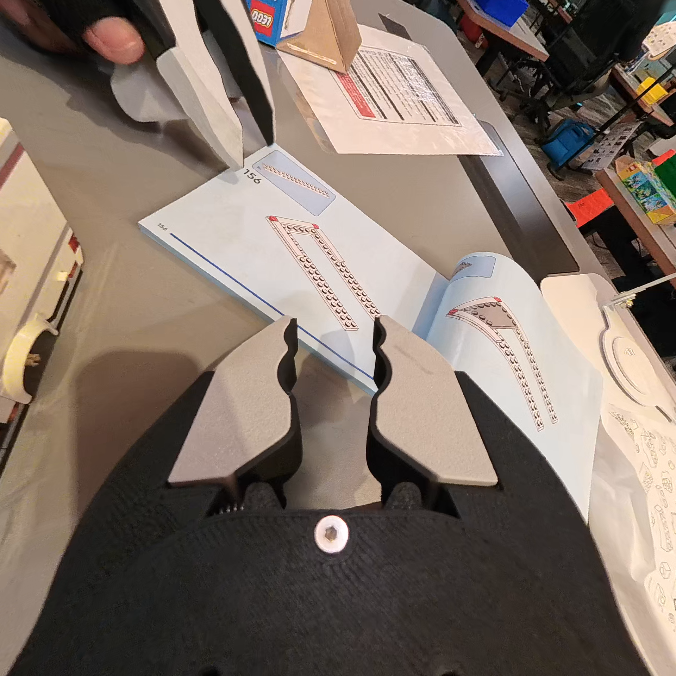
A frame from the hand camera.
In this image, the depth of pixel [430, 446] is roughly 0.069m.
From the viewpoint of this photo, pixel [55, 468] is 0.109m away.
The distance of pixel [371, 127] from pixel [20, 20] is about 0.251m.
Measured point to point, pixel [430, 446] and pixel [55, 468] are 0.139m apart.
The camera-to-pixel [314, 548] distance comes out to 0.048m.
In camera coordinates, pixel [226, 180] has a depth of 0.188m.
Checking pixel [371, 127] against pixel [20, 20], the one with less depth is pixel [20, 20].
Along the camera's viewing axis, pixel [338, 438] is 0.157m out.
